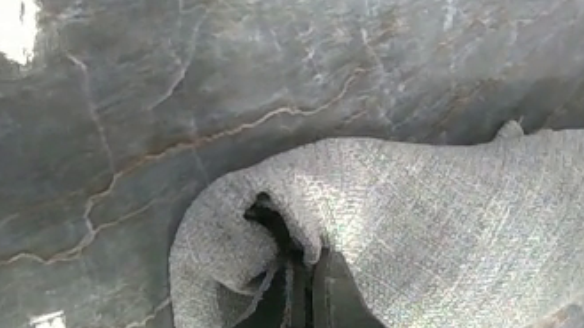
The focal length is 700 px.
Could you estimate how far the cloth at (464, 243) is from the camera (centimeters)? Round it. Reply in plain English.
The cloth at (464, 243) sits 17 cm from the camera.
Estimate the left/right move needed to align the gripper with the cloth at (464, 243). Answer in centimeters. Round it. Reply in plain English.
Compared with the fingertips, the cloth at (464, 243) sits off to the side by 4 cm right.
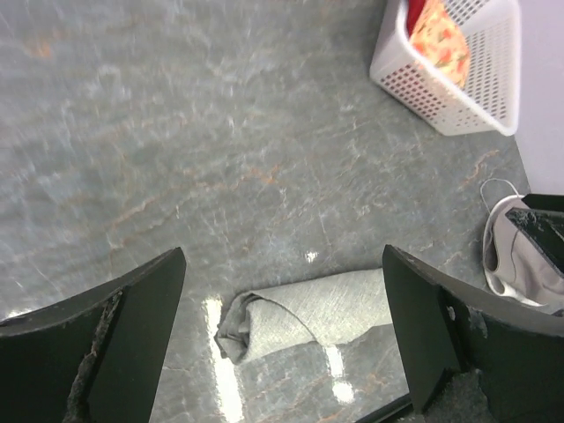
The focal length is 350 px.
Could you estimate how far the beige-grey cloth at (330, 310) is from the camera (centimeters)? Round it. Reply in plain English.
The beige-grey cloth at (330, 310) sits 37 cm from the camera.
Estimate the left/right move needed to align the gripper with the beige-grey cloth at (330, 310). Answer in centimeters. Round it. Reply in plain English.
Compared with the fingertips, the beige-grey cloth at (330, 310) sits off to the side by 5 cm right.
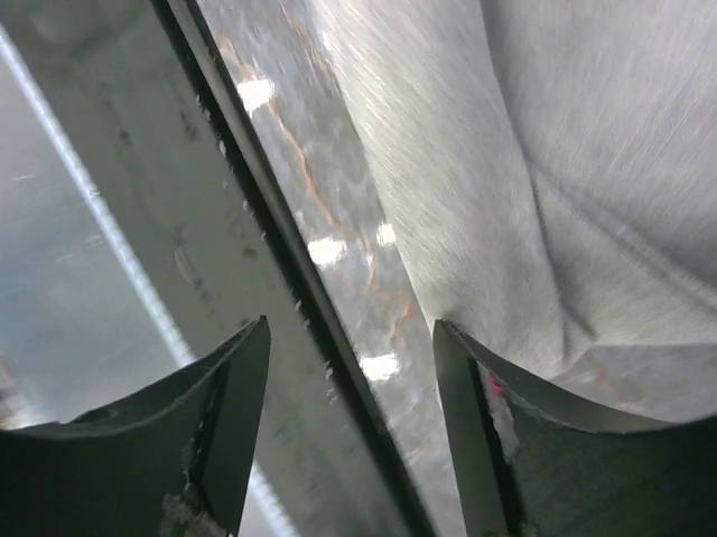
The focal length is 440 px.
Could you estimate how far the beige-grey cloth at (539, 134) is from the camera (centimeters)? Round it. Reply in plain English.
The beige-grey cloth sits 15 cm from the camera.
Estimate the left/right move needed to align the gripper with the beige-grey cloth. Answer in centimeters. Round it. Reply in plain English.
Compared with the fingertips, the beige-grey cloth sits off to the side by 7 cm right.
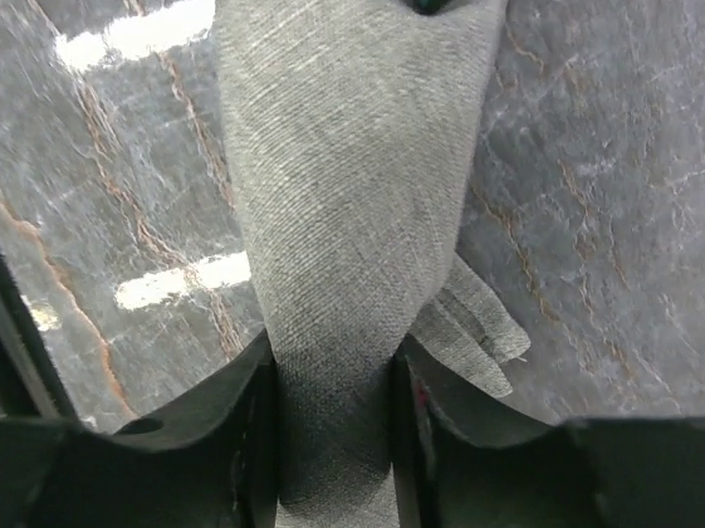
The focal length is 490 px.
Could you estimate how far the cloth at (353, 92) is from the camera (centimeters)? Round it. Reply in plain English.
The cloth at (353, 92) sits 10 cm from the camera.
